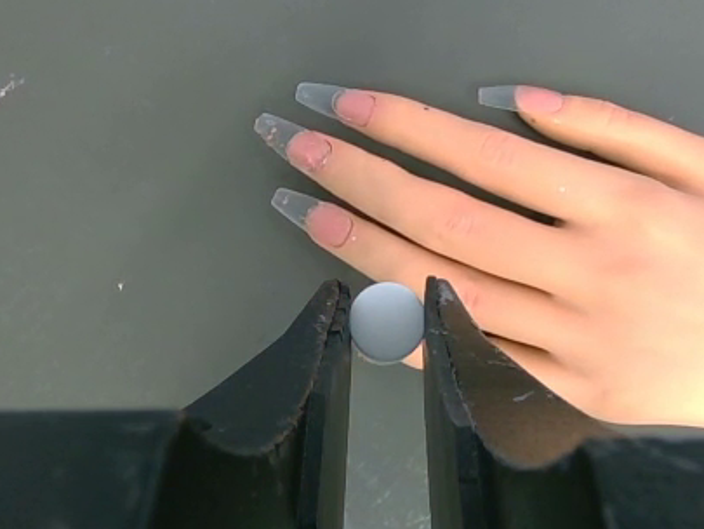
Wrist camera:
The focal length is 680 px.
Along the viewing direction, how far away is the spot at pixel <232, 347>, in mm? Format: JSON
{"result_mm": 189}
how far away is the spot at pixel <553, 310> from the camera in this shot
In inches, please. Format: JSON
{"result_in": 7.1}
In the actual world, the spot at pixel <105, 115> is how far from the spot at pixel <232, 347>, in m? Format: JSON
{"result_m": 0.071}
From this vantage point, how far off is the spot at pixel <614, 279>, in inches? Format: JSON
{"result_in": 6.9}
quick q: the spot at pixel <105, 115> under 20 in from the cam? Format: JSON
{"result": true}
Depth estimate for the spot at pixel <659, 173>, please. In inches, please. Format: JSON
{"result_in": 7.2}
